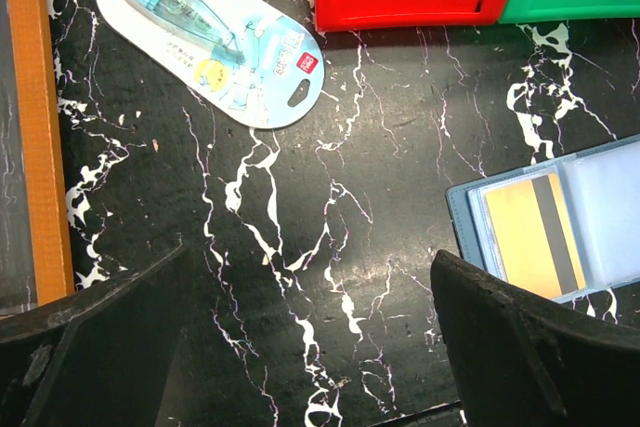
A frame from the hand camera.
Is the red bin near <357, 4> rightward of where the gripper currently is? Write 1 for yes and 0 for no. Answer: 1
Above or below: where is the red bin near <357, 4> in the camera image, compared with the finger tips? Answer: above
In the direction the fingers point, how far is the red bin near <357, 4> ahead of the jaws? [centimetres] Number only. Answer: 17
